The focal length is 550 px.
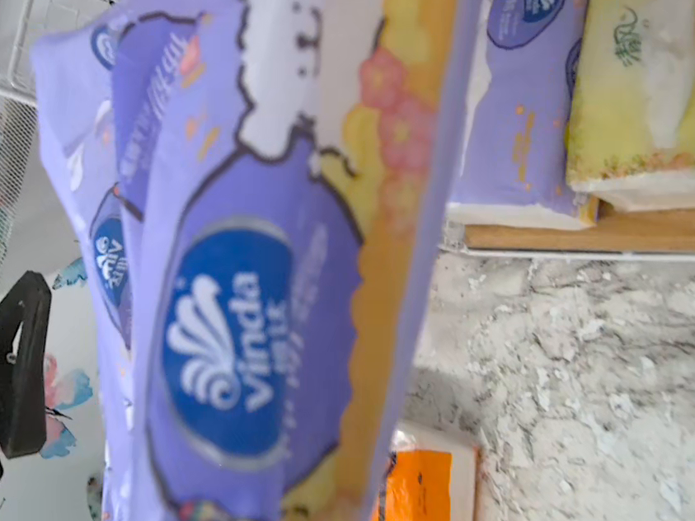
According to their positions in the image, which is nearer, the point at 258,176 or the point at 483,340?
the point at 258,176

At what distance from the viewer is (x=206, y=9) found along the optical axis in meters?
0.062

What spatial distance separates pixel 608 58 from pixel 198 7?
27.2cm

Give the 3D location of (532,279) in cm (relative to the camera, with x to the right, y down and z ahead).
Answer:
(11.2, 1.0, 38.1)

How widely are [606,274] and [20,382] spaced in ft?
1.029

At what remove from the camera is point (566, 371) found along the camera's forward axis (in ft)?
1.165

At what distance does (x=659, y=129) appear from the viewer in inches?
10.64

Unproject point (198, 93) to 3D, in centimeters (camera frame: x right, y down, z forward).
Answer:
(-1.7, -1.8, 6.0)

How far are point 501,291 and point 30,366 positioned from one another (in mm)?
294

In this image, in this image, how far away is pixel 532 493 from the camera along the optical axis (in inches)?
14.04

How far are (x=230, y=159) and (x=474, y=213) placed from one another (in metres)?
0.304

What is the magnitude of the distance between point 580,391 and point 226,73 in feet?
1.087

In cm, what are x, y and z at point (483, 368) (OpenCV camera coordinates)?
(8.5, 6.6, 39.7)

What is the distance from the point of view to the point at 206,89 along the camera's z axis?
2.34 inches

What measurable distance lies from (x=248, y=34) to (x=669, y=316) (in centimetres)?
31.4

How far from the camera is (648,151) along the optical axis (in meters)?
0.275

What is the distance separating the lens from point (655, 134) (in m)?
0.272

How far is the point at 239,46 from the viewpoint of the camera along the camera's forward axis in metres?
0.059

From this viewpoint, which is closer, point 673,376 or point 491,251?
point 673,376

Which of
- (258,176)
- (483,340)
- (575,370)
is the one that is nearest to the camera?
(258,176)

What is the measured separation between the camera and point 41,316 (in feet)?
0.729

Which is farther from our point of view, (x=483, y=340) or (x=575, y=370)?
(x=483, y=340)

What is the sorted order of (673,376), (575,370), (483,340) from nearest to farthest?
(673,376) < (575,370) < (483,340)
